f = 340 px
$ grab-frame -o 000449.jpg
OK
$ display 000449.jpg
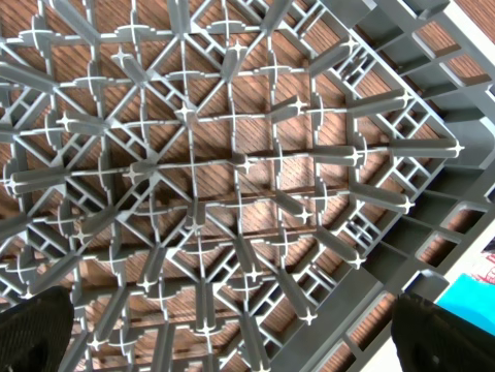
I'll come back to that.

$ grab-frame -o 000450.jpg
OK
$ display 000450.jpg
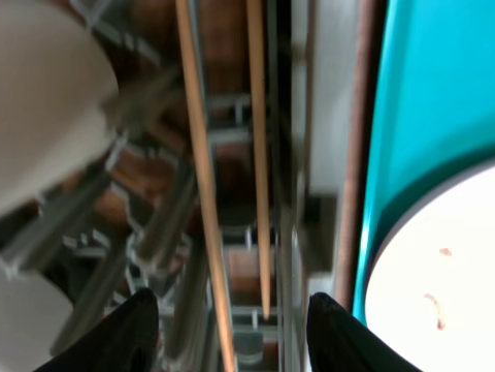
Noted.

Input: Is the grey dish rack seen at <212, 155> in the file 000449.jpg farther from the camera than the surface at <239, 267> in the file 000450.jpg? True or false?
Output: true
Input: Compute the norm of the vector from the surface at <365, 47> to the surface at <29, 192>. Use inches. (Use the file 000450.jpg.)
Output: 6.2 inches
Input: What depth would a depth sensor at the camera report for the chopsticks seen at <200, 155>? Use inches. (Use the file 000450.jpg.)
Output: 6.2 inches
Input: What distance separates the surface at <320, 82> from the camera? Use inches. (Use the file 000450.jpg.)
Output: 3.0 inches
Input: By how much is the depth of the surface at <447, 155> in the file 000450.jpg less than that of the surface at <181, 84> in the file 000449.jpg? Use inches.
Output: 3.8 inches
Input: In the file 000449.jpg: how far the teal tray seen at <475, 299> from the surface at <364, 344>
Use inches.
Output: 7.0 inches
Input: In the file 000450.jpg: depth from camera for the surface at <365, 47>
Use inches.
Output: 6.5 inches
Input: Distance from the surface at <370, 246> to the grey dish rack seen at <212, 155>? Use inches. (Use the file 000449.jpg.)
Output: 6.8 inches
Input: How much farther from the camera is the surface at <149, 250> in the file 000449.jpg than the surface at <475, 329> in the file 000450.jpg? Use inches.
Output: 2.2 inches
